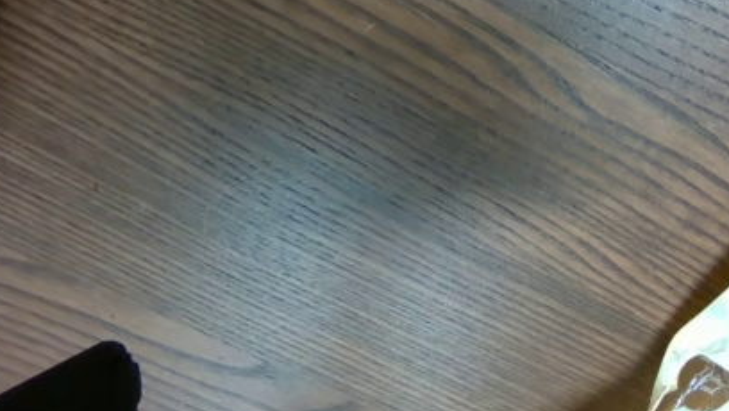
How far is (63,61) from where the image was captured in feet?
0.641

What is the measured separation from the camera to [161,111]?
0.198 meters

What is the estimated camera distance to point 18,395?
0.077 metres

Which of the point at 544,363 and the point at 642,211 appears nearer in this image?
the point at 642,211

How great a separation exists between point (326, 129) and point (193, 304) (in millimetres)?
91

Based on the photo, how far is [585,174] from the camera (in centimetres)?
18.6

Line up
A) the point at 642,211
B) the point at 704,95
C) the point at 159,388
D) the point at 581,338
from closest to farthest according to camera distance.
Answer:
the point at 704,95 < the point at 642,211 < the point at 581,338 < the point at 159,388

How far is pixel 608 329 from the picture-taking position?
0.694 feet

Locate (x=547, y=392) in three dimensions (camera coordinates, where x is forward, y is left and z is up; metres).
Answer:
(0.229, -0.073, -0.075)

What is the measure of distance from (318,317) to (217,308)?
3.9 centimetres

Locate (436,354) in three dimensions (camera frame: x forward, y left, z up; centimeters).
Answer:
(22.8, -2.9, -5.8)

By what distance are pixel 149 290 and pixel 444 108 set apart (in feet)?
0.437

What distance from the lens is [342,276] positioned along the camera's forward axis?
0.217 metres

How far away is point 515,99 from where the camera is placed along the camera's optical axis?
17.9cm

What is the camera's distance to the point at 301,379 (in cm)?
24.2

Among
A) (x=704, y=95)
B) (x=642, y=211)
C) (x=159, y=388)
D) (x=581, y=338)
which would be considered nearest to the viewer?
(x=704, y=95)

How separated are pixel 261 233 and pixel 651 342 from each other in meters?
0.151

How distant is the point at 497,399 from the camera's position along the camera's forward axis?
0.234 m

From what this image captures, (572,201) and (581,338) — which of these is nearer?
(572,201)

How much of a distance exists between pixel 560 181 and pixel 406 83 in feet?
0.199

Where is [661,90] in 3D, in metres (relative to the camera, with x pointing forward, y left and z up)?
(0.170, -0.093, 0.036)

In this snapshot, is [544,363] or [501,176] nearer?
[501,176]

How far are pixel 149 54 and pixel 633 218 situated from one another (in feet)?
0.553
